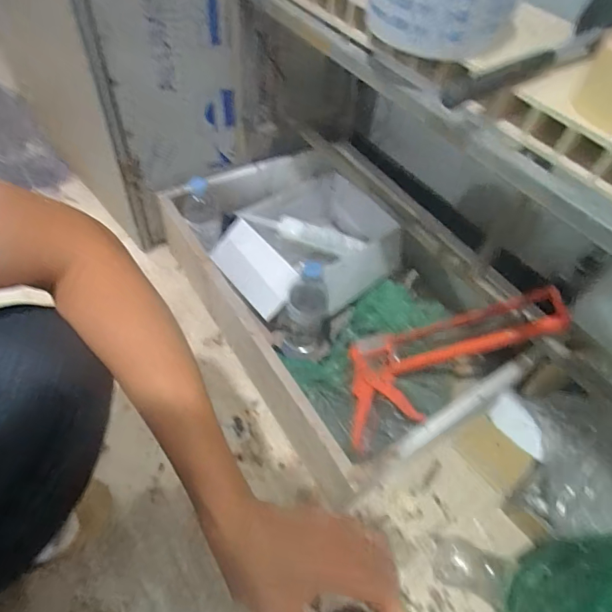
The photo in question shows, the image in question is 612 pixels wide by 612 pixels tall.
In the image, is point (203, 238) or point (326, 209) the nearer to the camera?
point (203, 238)

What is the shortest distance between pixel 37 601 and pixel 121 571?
99 mm

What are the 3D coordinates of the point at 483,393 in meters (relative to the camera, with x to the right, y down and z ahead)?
(0.251, 0.124, 0.599)

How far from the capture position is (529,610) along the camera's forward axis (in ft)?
1.65

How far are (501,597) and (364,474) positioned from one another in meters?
0.24

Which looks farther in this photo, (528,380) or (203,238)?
(203,238)

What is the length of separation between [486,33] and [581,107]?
0.11m

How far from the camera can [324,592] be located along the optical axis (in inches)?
11.37

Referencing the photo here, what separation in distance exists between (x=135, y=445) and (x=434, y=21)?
67.3cm

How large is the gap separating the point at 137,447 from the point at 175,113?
1.759 feet

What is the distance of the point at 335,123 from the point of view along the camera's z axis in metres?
0.88

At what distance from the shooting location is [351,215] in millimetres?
918

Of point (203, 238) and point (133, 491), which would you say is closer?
point (133, 491)

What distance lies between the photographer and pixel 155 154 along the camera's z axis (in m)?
0.71

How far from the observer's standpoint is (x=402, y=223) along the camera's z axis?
0.74 meters

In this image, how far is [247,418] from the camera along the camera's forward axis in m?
0.72

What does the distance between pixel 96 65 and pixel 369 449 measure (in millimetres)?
656

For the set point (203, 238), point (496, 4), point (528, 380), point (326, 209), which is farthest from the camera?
point (326, 209)

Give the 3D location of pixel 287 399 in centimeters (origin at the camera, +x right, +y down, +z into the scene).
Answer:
(-2.6, 13.2, 59.4)

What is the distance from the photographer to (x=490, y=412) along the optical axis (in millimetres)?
692

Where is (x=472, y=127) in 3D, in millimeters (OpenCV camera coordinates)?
(162, -174, 413)

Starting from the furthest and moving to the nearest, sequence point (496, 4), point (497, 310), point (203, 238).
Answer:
point (203, 238) > point (497, 310) > point (496, 4)

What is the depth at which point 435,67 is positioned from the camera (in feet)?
1.40
